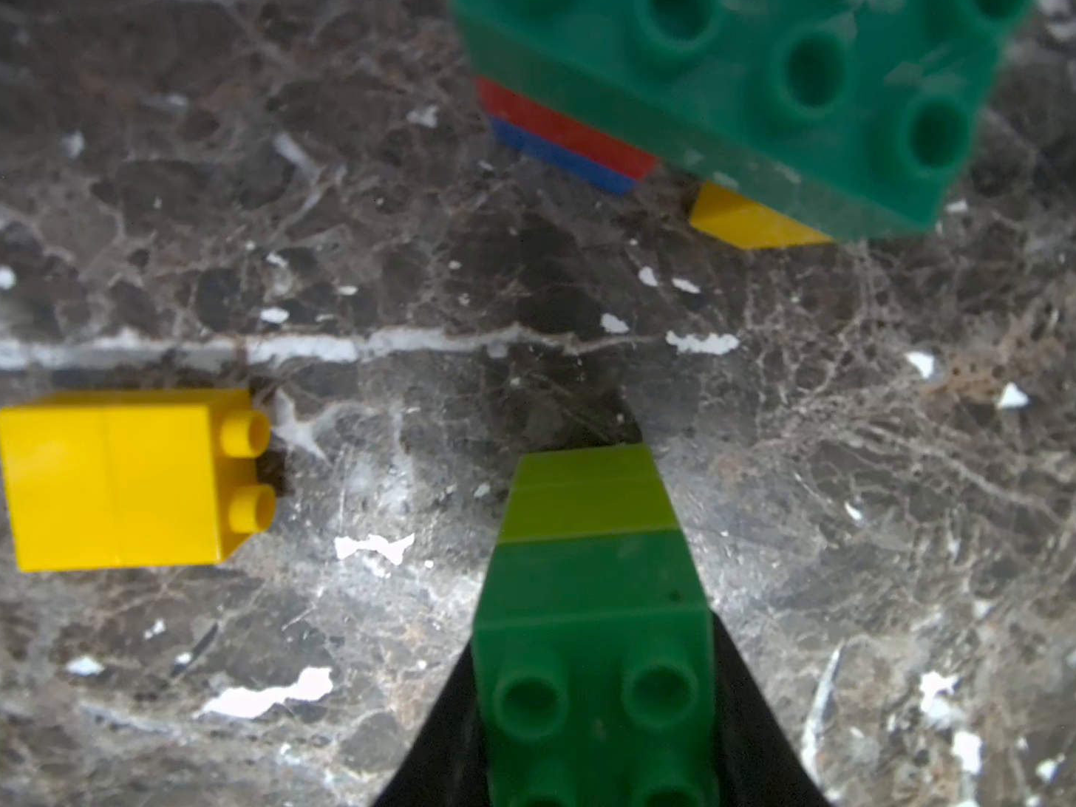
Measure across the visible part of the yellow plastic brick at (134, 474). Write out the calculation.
True size ~ 3.3 cm
Opposite edges: (131, 391), (139, 566)
Apparent size = sqrt((139 - 131)**2 + (566 - 391)**2) = 175 px
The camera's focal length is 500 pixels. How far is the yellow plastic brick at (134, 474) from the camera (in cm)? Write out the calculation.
Distance from the camera = focal length * true size / apparent size = 500 * 3.3 / 175 = 9.4 cm
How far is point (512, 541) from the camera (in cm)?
8.2
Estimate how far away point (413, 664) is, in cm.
12.6
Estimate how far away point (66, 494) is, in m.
0.10
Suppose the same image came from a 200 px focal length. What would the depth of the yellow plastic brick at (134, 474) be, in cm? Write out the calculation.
Distance from the camera = focal length * true size / apparent size = 200 * 3.3 / 175 = 3.8 cm
